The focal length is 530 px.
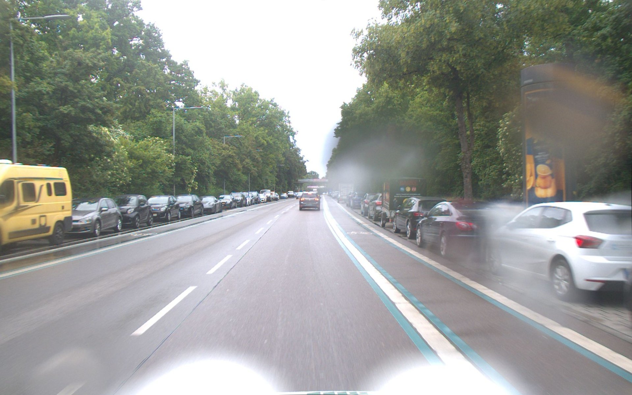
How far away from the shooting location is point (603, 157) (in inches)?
771

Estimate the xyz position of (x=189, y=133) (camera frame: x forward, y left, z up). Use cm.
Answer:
(4655, 1155, 504)

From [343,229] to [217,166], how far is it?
43.3 meters

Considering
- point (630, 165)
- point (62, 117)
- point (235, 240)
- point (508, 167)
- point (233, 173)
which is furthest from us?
point (233, 173)

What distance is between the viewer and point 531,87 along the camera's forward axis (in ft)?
50.1

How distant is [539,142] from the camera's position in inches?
593

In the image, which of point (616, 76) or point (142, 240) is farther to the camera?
point (616, 76)

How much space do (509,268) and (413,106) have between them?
3264 centimetres

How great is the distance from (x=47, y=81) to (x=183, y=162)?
670 inches

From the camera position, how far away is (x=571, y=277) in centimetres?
795

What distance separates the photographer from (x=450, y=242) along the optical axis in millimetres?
12947

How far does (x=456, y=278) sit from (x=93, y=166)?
2375 cm

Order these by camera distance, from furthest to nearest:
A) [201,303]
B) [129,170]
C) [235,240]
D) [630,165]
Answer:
1. [129,170]
2. [630,165]
3. [235,240]
4. [201,303]

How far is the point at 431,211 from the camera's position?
50.6ft

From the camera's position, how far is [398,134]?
45707 mm

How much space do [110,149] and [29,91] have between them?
6012mm

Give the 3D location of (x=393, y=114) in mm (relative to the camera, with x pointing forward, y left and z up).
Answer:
(46610, -6321, 6644)

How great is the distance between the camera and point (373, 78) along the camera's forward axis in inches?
899

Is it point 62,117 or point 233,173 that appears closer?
point 62,117

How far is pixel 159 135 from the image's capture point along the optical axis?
154 ft

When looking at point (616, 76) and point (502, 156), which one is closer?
point (616, 76)

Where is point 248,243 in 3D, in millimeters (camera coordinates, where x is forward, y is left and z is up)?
(16086, 2195, -1425)

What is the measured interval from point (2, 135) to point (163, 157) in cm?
1533
